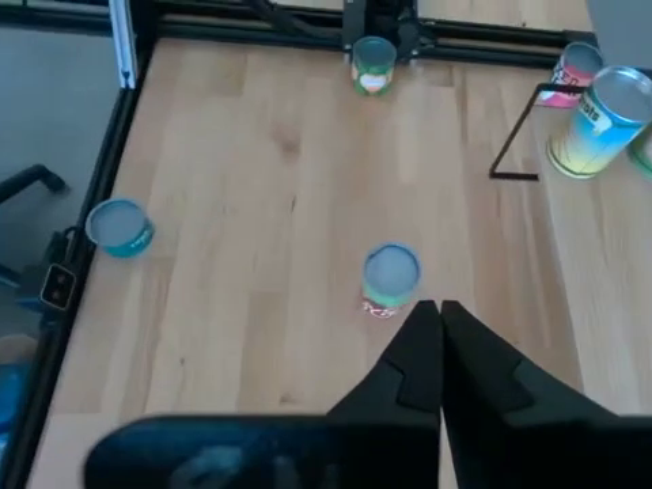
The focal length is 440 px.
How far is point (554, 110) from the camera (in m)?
0.513
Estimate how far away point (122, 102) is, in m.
0.622
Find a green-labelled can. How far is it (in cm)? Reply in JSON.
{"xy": [374, 52], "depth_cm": 64.9}
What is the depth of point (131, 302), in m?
0.511
